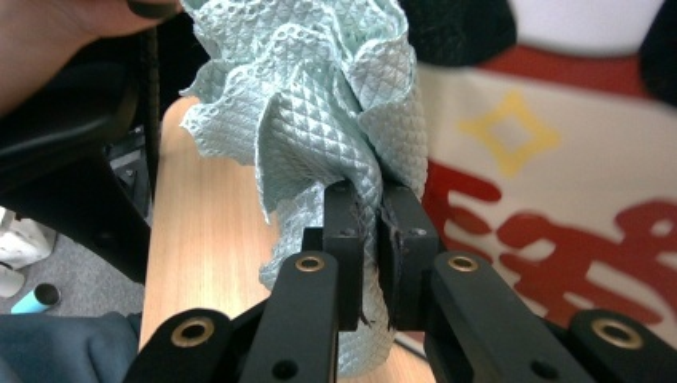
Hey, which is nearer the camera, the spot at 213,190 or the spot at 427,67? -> spot at 427,67
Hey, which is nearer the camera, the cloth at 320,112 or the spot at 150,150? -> cloth at 320,112
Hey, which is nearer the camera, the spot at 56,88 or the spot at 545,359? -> spot at 545,359
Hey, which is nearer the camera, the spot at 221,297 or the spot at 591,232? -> spot at 591,232
